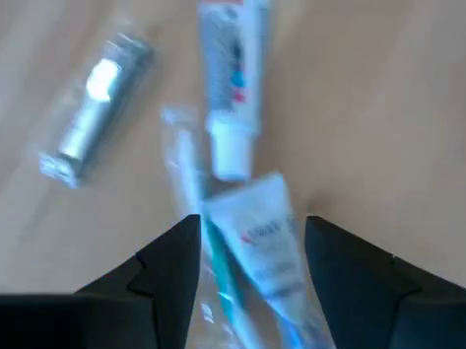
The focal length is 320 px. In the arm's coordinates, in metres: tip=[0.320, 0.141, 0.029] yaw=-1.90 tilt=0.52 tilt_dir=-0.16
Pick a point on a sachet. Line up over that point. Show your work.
Sachet: at (259, 242)
Spot straight below the gripper: (256, 229)
Gap right in the picture ≈ 0.001 m
Gap up in the picture ≈ -0.005 m
Picture right, in the arm's axes = (cos(yaw), sin(yaw)) = (cos(-1.90), sin(-1.90)) = (-0.323, -0.946)
Picture up, in the arm's axes = (-sin(yaw), cos(yaw)) = (0.946, -0.323)
Move = gap right · picture right + gap up · picture up = 0.001 · (-0.323, -0.946) + (-0.005) · (0.946, -0.323) = (-0.005, 0.001) m
Target = tip + move = (0.320, 0.141) + (-0.005, 0.001) = (0.315, 0.142) m
Distance to move = √((-0.005)² + 0.001²) = 0.005 m
Lined up before moving (within 0.02 m)? 0.005 < 0.02, so yes
